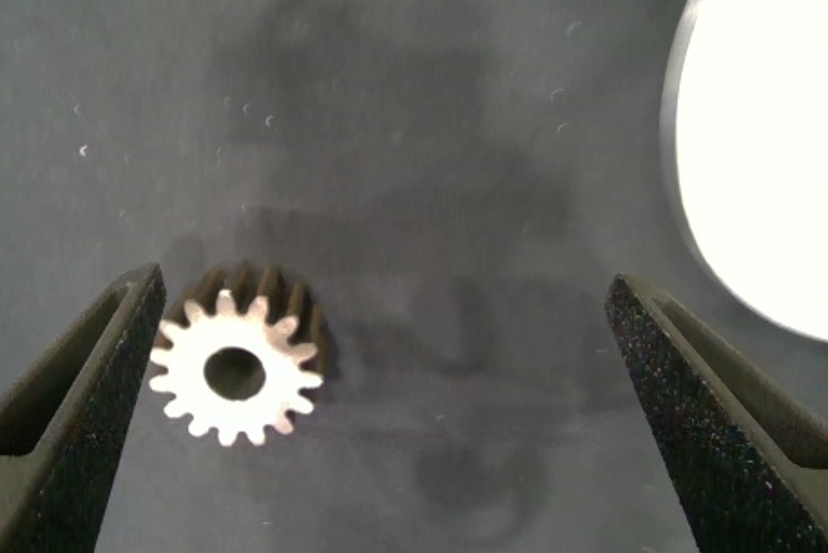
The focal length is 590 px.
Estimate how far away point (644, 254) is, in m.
0.161
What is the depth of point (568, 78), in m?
0.145
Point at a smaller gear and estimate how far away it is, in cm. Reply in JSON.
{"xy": [238, 352], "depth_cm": 15.1}
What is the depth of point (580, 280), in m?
0.163
